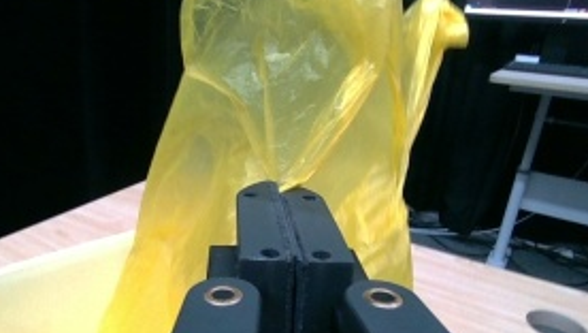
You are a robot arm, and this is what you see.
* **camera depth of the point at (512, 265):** 1.86 m.
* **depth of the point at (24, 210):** 1.26 m.
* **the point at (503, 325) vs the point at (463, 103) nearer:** The point at (503, 325).
